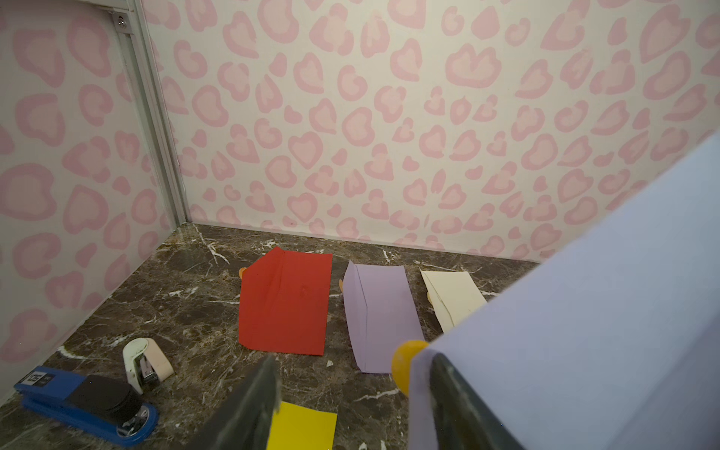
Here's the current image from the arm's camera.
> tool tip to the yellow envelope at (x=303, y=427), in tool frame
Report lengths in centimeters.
5.7 cm left, 25.3 cm down, 10.5 cm forward
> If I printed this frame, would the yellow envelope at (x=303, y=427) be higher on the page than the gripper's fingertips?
no
